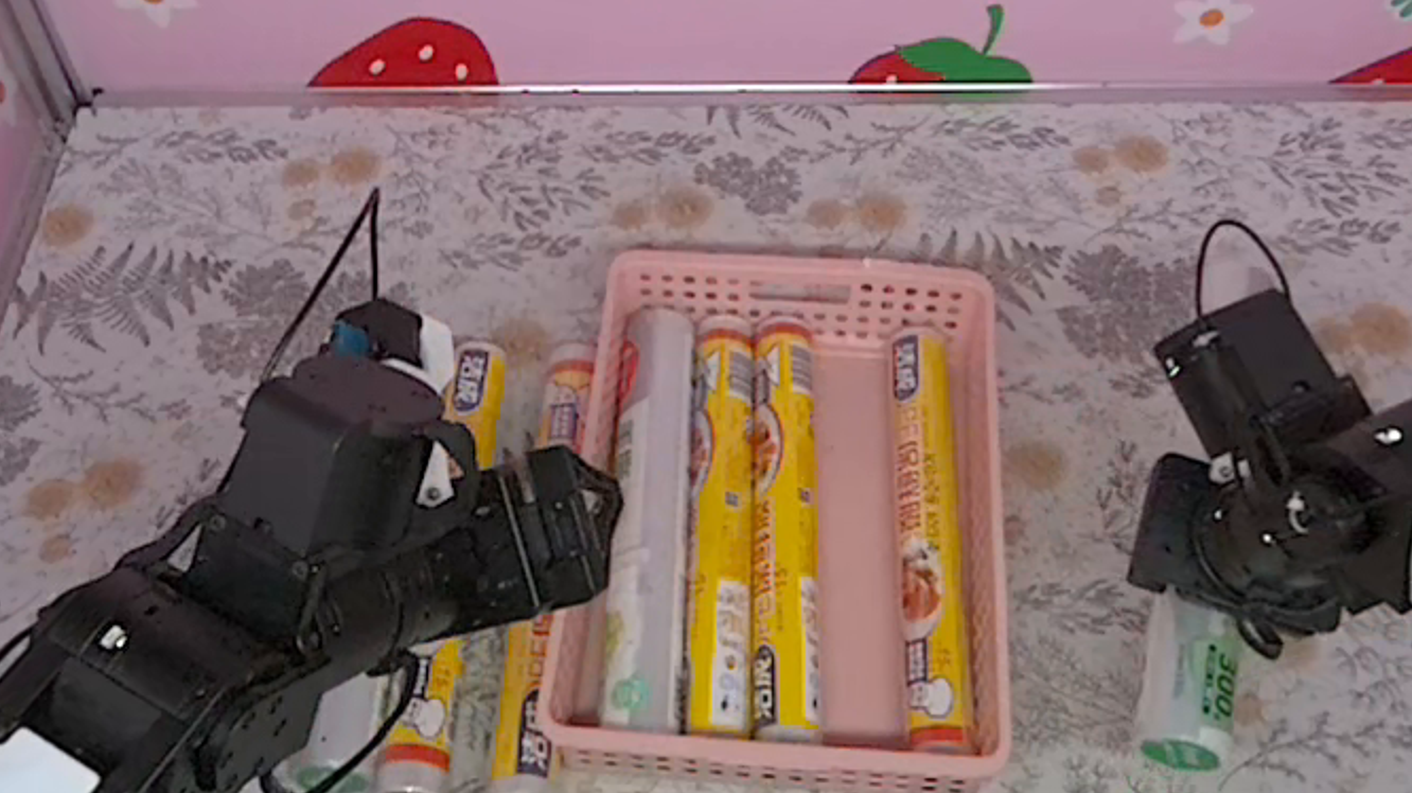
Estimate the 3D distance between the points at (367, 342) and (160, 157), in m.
0.621
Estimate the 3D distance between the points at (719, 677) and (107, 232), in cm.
59.0
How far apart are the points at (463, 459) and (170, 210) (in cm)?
68.9
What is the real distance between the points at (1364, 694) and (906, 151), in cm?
50.4
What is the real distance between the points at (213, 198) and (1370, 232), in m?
0.871
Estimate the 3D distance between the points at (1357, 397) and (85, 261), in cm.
87.7
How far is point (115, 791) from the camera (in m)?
0.473
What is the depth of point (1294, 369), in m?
0.673
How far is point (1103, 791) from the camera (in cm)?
88.9
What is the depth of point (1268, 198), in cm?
118.0
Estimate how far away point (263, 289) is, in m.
1.123
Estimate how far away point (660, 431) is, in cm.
99.4
